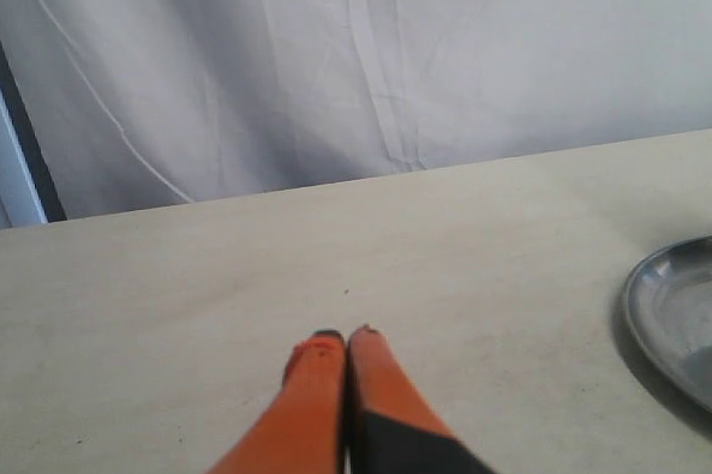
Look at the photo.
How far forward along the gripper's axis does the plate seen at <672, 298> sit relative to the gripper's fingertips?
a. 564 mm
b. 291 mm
b
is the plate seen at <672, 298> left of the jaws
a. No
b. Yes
a
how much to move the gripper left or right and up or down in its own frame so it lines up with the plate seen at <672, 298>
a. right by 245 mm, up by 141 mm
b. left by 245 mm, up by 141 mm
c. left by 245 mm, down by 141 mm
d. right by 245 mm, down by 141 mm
d
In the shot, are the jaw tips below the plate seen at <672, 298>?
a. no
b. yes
b
